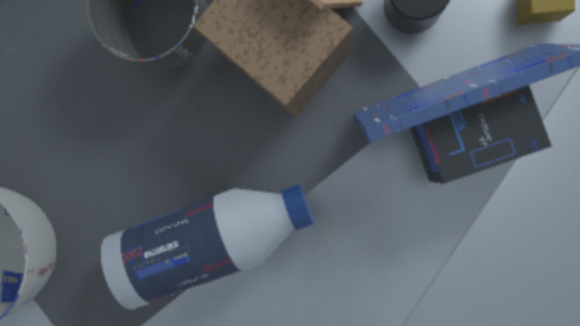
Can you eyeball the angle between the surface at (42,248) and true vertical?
7 deg

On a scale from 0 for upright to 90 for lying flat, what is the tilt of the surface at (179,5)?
90 deg

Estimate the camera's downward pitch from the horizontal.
85 deg

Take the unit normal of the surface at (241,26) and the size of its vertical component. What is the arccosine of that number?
0 deg

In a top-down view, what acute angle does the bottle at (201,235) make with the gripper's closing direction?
20 deg

